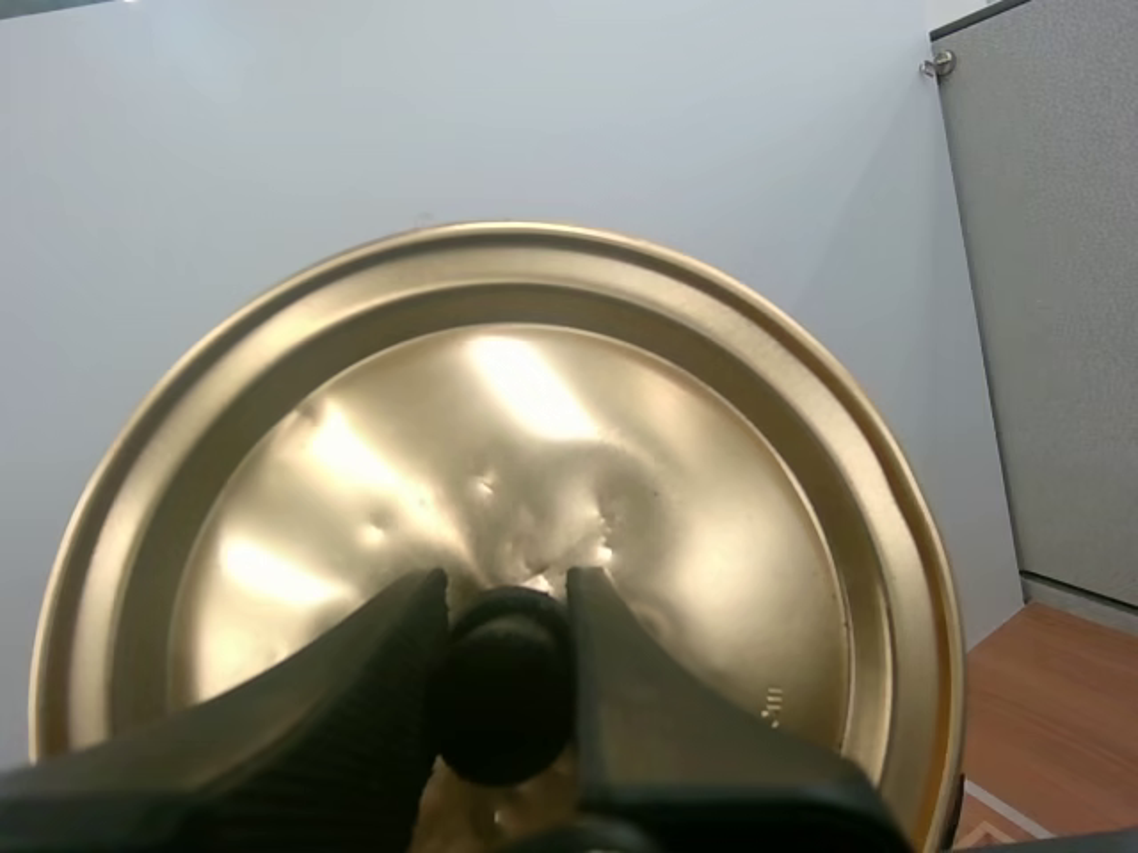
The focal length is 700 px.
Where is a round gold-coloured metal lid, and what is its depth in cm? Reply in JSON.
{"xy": [712, 446], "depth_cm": 14.1}
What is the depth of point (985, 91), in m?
0.61
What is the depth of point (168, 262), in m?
0.40
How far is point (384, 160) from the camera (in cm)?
44.1
